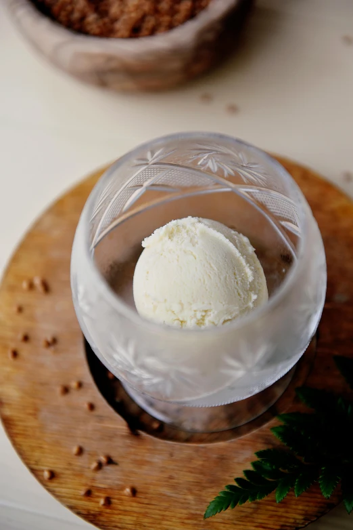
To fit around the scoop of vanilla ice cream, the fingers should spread 5.2 centimetres.
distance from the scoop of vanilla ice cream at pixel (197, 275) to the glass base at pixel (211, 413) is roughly 6.6 centimetres
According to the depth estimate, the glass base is 35.3 centimetres from the camera.
